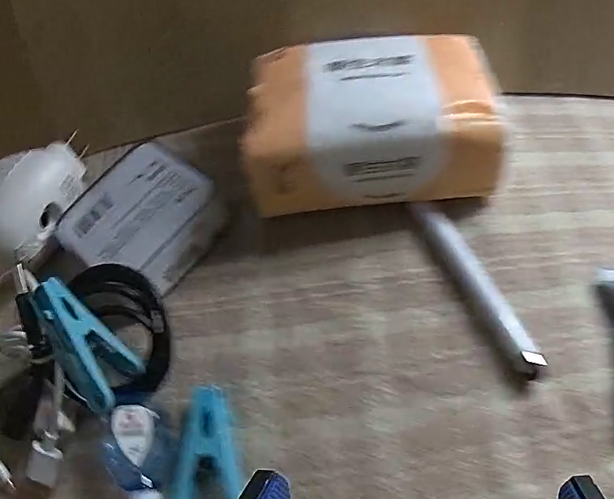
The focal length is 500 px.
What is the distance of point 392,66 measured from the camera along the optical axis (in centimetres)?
22.0

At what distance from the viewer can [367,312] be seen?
0.209m

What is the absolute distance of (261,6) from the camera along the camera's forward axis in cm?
24.1

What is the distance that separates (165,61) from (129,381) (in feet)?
0.558

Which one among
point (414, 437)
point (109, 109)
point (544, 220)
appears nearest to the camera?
point (414, 437)

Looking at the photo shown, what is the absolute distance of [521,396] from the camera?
178 millimetres

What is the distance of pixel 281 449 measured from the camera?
0.183m

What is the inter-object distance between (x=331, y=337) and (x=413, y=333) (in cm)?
3.4

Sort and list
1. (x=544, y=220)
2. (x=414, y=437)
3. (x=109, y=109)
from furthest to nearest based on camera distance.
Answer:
(x=109, y=109) → (x=544, y=220) → (x=414, y=437)

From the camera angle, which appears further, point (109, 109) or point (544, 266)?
point (109, 109)

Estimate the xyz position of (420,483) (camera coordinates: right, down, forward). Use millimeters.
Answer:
(40, 86, 167)

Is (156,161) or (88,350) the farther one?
(156,161)

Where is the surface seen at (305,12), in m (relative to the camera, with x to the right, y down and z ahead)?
(-0.007, -0.126, 0.245)

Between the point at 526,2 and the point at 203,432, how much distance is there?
10.42 inches

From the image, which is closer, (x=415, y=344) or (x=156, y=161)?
(x=415, y=344)

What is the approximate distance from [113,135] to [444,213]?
205mm

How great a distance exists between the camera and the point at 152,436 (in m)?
0.177

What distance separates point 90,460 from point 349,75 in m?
0.204

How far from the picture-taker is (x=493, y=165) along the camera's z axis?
0.206m

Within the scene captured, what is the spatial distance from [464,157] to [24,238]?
21.2cm

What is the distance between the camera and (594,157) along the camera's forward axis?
0.796 feet

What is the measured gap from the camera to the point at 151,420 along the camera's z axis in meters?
0.181

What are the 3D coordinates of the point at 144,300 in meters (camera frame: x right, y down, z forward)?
(-0.069, 0.019, 0.203)
